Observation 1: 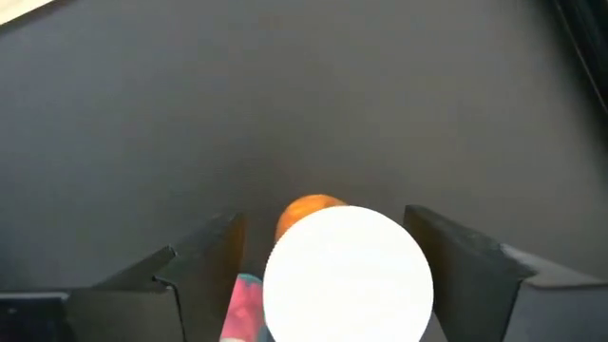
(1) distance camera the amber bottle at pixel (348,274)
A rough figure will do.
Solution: The picture puts the amber bottle at pixel (348,274) at a depth of 81 millimeters.
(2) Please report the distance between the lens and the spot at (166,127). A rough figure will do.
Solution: The picture puts the spot at (166,127) at a depth of 139 millimeters.
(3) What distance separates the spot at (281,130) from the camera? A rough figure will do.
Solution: Relative to the camera, the spot at (281,130) sits at a depth of 143 millimeters.
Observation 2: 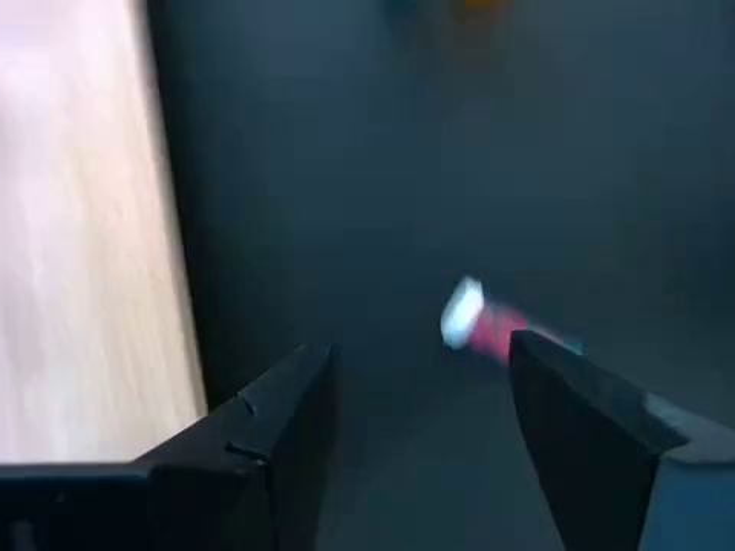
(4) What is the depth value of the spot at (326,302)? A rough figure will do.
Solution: Measured from the camera, the spot at (326,302) is 251 millimeters away.
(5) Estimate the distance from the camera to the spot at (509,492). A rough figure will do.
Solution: The picture puts the spot at (509,492) at a depth of 242 millimeters.
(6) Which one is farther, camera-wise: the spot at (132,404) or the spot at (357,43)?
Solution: Between the spot at (357,43) and the spot at (132,404), the one that lies farther from the camera is the spot at (357,43).
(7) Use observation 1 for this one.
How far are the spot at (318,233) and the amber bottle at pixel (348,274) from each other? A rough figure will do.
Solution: The distance separating the spot at (318,233) and the amber bottle at pixel (348,274) is roughly 13 millimeters.
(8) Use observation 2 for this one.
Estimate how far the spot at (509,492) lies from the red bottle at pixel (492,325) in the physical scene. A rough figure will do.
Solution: The estimated distance from the spot at (509,492) to the red bottle at pixel (492,325) is 83 millimeters.
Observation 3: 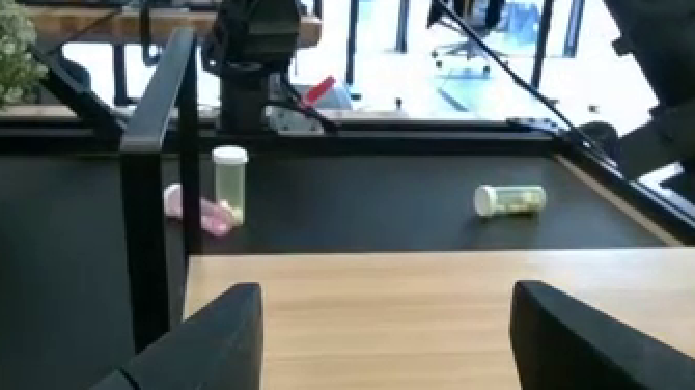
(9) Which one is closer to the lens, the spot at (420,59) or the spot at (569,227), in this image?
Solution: Of the spot at (569,227) and the spot at (420,59), the one nearer the lens is the spot at (569,227).
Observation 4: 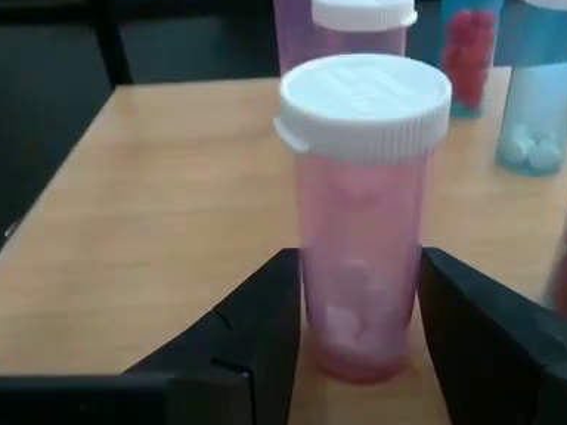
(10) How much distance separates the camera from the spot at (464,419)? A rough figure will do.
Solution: The camera sees the spot at (464,419) at a depth of 86 millimeters.
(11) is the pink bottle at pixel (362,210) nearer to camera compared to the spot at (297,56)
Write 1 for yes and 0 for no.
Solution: 1
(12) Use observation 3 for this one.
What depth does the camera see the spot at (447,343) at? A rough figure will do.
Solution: The z-distance from the camera to the spot at (447,343) is 350 millimeters.
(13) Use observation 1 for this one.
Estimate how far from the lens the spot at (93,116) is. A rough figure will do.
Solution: In camera coordinates, the spot at (93,116) has a depth of 136 millimeters.
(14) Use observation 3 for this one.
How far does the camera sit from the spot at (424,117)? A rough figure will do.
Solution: In camera coordinates, the spot at (424,117) has a depth of 818 millimeters.
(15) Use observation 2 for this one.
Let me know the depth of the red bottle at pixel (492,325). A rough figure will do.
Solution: The depth of the red bottle at pixel (492,325) is 245 millimeters.
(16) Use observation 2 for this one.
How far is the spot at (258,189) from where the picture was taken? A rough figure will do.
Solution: Relative to the camera, the spot at (258,189) sits at a depth of 255 millimeters.
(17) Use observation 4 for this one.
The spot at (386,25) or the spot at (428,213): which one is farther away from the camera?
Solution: Of the pair the spot at (386,25) and the spot at (428,213), the one farther out is the spot at (428,213).
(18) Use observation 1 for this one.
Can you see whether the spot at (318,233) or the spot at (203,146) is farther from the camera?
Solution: Seen from the camera, of the spot at (318,233) and the spot at (203,146) the further one is the spot at (203,146).
